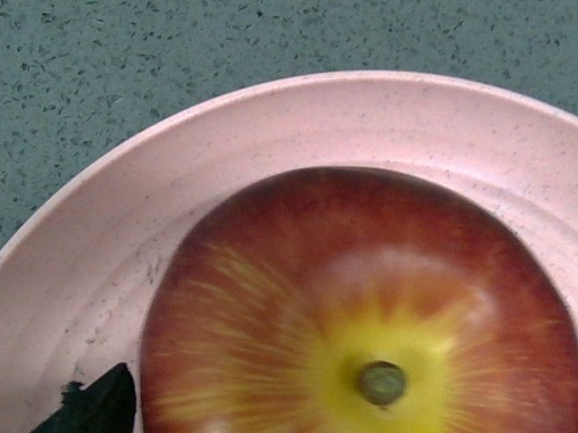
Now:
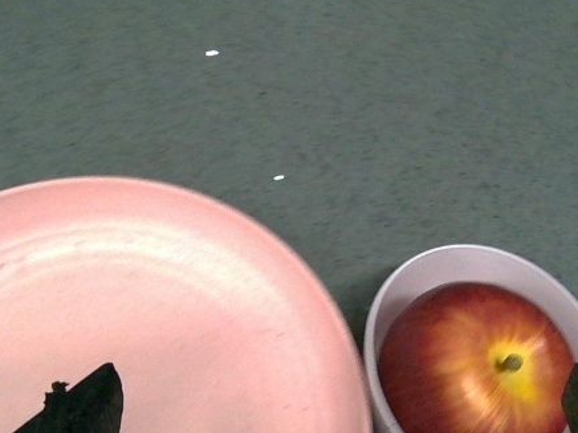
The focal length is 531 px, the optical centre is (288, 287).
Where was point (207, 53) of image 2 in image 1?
out of view
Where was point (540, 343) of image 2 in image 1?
moved
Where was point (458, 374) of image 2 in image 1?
moved
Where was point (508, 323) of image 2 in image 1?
moved
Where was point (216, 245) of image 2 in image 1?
out of view
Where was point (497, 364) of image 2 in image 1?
moved
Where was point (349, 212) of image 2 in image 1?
out of view
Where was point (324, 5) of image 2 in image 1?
out of view
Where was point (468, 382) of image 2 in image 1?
moved
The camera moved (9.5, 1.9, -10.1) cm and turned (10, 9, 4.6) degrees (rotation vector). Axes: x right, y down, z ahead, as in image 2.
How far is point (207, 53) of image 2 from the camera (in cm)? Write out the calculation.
In image 1: out of view, so can't triangulate
Estimated depth ≈ 35.0 cm
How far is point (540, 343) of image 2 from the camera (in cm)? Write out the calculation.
In image 1: it moved, so can't triangulate
Estimated depth ≈ 20.5 cm
